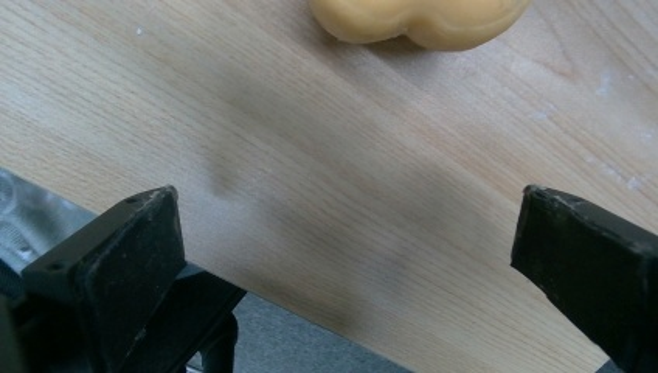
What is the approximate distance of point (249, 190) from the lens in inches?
4.53

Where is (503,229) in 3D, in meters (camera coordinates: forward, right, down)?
(0.123, 0.064, 0.016)

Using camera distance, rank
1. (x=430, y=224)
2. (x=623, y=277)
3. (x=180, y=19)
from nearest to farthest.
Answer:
(x=623, y=277), (x=180, y=19), (x=430, y=224)

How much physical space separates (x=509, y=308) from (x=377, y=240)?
0.204 ft

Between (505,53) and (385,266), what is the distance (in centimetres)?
8.2

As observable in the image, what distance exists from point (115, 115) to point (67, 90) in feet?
0.049

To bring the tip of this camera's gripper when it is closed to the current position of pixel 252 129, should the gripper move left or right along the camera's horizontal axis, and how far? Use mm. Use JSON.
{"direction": "left", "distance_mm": 33}

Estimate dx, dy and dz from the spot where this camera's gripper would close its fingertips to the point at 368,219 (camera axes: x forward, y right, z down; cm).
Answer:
(0.8, 0.5, 0.5)

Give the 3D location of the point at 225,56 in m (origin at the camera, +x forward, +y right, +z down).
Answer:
(0.101, -0.031, -0.039)

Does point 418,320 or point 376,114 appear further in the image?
point 418,320

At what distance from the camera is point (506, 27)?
7.8cm

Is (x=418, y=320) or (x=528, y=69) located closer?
(x=528, y=69)

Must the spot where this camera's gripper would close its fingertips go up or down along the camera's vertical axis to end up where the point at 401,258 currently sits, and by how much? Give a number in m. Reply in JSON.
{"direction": "down", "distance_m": 0.020}

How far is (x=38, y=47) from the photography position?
9.8 centimetres

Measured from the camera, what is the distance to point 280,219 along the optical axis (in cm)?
11.9

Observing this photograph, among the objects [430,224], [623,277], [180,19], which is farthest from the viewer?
[430,224]

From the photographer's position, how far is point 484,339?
0.137m

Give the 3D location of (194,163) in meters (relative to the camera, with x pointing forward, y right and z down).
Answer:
(0.112, -0.044, -0.007)

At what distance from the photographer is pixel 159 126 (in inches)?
4.22

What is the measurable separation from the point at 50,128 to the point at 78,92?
0.016 meters

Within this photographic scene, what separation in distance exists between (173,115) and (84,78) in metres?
0.027

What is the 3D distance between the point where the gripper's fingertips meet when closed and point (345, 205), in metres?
0.007

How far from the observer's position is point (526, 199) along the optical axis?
0.272 ft

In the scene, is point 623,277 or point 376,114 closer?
point 623,277

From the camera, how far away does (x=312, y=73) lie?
104 mm

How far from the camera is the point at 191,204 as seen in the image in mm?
116

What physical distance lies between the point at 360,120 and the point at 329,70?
18 mm
